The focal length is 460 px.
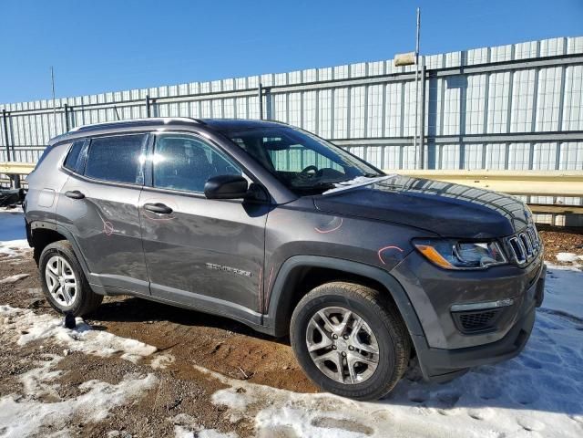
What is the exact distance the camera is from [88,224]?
395cm

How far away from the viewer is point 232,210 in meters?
3.16

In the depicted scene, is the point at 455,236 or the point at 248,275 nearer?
the point at 455,236

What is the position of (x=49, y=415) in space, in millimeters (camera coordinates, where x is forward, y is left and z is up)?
(2807, 1482, -1203)

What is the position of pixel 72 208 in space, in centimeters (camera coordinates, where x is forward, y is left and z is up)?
(409, 196, 9)

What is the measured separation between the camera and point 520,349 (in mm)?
2680

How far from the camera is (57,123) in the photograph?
15477 mm

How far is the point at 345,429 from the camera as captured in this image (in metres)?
2.61

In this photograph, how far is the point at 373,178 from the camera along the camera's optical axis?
3.74 meters

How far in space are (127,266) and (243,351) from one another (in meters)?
1.19

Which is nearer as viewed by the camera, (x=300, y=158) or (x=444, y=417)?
(x=444, y=417)

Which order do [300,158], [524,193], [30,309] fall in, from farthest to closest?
[524,193]
[30,309]
[300,158]

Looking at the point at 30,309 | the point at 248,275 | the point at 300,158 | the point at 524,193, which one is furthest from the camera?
the point at 524,193

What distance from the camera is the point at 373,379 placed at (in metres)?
2.77

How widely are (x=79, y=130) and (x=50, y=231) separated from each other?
3.38ft

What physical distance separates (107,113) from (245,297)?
1291 cm

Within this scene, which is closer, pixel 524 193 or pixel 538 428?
pixel 538 428

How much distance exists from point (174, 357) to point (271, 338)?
821mm

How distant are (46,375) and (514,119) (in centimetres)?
842

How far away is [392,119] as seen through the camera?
9.64m

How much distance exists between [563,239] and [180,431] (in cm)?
677

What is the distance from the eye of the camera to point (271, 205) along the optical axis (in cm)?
303

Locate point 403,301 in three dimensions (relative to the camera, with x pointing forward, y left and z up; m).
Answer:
(2.59, -0.63, -0.47)
